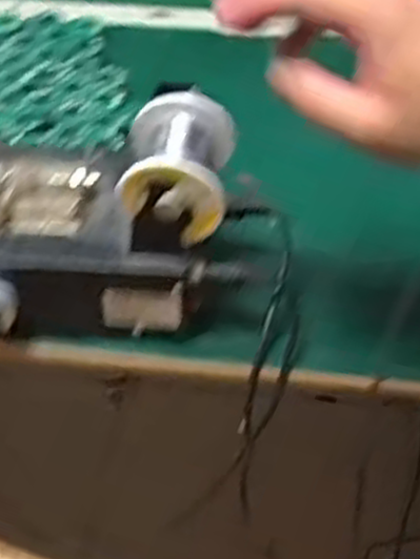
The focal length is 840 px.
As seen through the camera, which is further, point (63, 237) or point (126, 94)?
point (126, 94)

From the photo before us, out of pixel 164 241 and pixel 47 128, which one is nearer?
pixel 164 241

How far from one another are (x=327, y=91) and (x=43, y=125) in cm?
36.5

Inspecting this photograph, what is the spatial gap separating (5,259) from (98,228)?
0.206 feet

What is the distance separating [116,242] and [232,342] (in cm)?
11.1

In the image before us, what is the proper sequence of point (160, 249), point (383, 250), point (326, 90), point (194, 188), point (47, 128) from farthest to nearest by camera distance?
1. point (47, 128)
2. point (383, 250)
3. point (160, 249)
4. point (194, 188)
5. point (326, 90)

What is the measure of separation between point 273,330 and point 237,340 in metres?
0.03

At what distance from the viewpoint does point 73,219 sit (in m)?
0.56

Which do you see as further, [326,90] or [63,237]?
[63,237]

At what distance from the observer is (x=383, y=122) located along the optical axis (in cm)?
42.8

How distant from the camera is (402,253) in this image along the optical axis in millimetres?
646

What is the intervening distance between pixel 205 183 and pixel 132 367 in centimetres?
15.2

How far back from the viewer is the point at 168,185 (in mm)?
496

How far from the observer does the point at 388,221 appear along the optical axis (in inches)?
26.33

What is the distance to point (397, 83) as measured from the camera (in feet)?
1.35

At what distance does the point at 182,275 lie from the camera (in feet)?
1.77

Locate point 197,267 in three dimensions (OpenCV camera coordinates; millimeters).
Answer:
(-8, -7, 550)

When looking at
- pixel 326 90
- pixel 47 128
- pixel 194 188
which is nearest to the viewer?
pixel 326 90

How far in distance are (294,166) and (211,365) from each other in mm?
273

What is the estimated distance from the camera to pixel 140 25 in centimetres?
86.2

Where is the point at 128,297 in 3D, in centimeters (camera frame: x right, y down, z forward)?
(-5.3, 1.2, 55.5)

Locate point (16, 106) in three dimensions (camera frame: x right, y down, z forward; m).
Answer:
(-0.166, -0.147, 0.738)

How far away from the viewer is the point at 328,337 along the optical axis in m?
0.61
